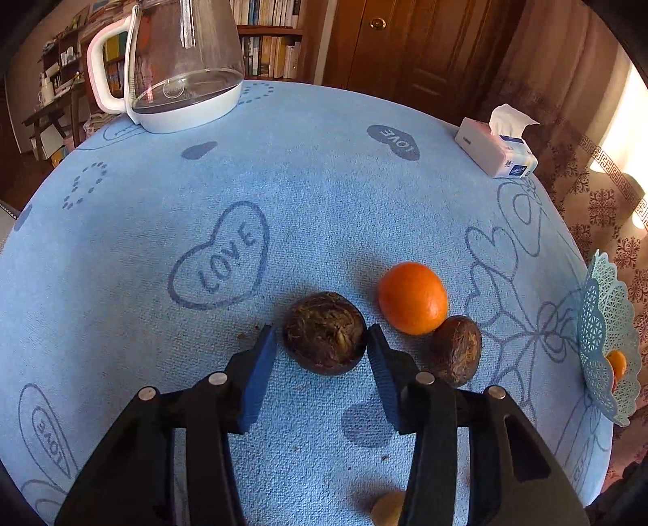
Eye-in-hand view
- If the screen darkens row by row starting at the bottom, which of the kettle or the dark brown round fruit seen at (x=325, y=329) goes dark first?
A) the dark brown round fruit
B) the kettle
- A
- To bring the tissue pack to the middle of the view, should the image content be dragged right or left?
A) right
B) left
- B
- If the camera focused exactly on the tissue pack, would the dark brown round fruit seen at (x=325, y=329) be blurred because it lies behind the focus or in front of the focus?
A) in front of the focus
B) behind the focus
- A
- Pick true or false: the dark brown round fruit seen at (x=325, y=329) is to the left of the kettle.
A) true
B) false
- B
- In standard pixel coordinates, does the dark brown round fruit seen at (x=325, y=329) have a smaller x-coordinate than the tissue pack?
A) yes
B) no
- A
- Would the horizontal pixel coordinate of the centre be larger than that of the kettle?
A) yes
B) no
- A
